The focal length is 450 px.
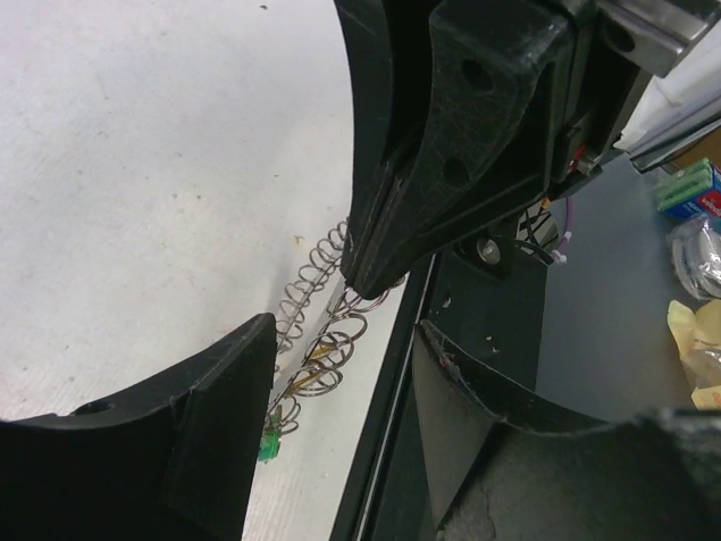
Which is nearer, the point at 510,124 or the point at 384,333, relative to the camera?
the point at 510,124

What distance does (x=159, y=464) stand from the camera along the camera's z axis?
65 millimetres

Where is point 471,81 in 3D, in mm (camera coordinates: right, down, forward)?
(22, -37, 86)

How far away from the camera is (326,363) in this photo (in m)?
0.347

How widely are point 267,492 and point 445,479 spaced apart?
0.790 feet

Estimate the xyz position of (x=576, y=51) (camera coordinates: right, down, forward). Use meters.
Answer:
(0.040, -0.041, 0.083)

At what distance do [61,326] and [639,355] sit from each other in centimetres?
58.2

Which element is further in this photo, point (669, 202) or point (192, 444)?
point (669, 202)

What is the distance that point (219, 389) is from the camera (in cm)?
9.2

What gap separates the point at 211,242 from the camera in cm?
34.1

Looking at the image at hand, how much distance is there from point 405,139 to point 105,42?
35.6 centimetres

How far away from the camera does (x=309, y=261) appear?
373 mm

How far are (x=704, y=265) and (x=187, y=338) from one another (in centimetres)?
64.4

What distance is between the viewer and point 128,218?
12.56 inches

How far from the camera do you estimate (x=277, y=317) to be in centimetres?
34.3

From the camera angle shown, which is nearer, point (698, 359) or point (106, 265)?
point (106, 265)

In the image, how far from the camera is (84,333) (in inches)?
11.00

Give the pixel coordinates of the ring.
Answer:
(320,340)
